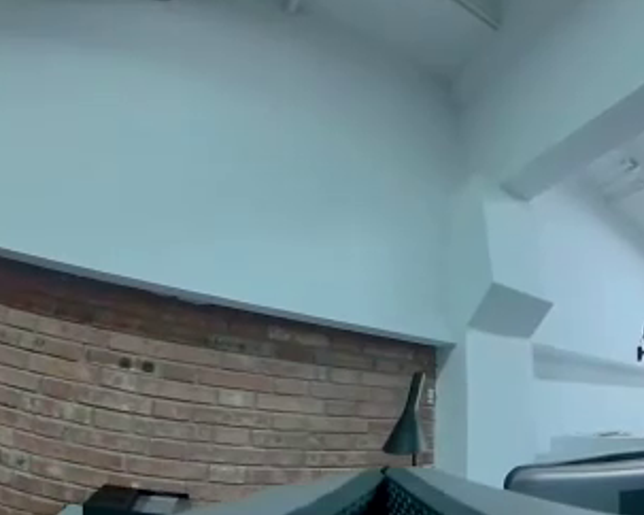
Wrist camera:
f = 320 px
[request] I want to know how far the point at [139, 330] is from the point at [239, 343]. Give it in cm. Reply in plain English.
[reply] I get 30.7 centimetres.
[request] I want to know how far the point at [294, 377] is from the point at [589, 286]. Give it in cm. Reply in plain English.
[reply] I get 209.4 centimetres.
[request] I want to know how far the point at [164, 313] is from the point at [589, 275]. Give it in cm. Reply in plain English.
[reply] I get 251.6 centimetres.
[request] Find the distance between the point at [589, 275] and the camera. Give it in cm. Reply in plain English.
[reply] Roughly 178.7 centimetres from the viewpoint.
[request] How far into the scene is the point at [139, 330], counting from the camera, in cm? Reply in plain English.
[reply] Maybe 91.4 centimetres.
